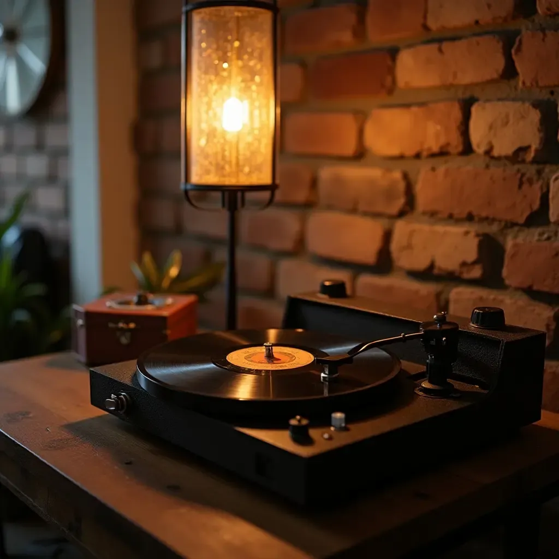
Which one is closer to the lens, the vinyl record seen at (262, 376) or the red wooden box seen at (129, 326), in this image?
The vinyl record.

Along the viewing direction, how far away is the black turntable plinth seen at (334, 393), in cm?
127.8 cm.

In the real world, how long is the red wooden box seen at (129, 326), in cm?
18.0 cm.

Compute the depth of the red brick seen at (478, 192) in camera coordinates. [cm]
160.5 cm.

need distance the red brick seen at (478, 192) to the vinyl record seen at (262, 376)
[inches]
18.1 in.

